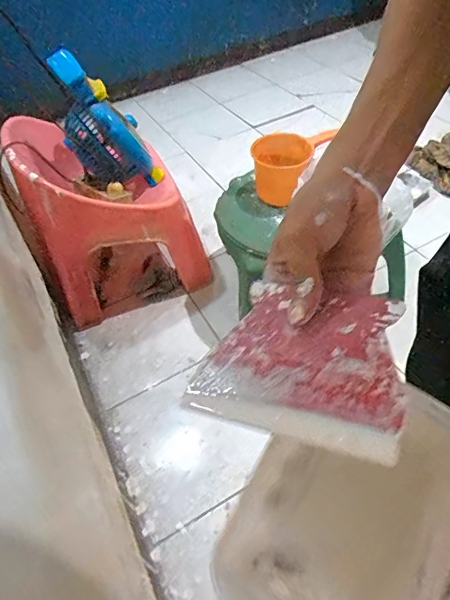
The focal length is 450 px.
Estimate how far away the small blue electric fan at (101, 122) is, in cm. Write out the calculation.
Endpoints: (60, 48), (152, 187)
Real size ≈ 38.6 cm
Apparent size = sqrt((152 - 60)^2 + (187 - 48)^2) = 167 px
Distance = focal length * real size / apparent size = 450 * 38.6 / 167 = 104.0 cm
